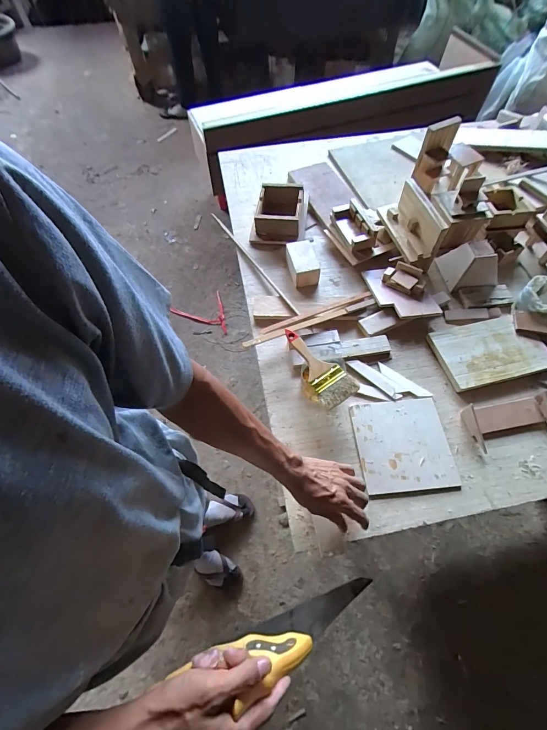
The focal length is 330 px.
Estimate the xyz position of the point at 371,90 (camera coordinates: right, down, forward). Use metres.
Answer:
(0.589, -1.654, 1.963)

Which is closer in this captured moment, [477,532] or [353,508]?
[353,508]

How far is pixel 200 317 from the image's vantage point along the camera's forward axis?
69.34 inches

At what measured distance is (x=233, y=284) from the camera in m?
1.89

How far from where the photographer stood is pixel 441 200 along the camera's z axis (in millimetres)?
872

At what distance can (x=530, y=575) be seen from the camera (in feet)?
4.01

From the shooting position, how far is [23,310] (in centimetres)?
18.0

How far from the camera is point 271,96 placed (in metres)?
2.01

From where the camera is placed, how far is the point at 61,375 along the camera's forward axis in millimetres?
207

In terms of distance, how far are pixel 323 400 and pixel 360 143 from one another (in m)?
1.04

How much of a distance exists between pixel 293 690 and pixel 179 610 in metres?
0.46

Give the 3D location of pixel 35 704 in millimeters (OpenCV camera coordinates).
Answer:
(-167, 239, 229)

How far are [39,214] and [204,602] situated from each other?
137.0cm

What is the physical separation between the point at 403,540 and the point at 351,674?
0.47 m

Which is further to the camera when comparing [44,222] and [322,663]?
[322,663]

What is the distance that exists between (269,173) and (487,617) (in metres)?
1.72

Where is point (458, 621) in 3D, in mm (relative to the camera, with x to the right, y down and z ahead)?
(655, 911, 1155)

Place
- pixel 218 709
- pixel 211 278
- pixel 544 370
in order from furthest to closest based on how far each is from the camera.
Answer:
pixel 211 278 → pixel 544 370 → pixel 218 709

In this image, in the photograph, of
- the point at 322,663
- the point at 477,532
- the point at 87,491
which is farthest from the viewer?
the point at 477,532

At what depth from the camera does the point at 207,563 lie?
1.17 m

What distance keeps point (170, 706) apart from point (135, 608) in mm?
87

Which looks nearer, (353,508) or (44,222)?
(44,222)

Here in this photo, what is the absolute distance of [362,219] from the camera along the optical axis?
844mm
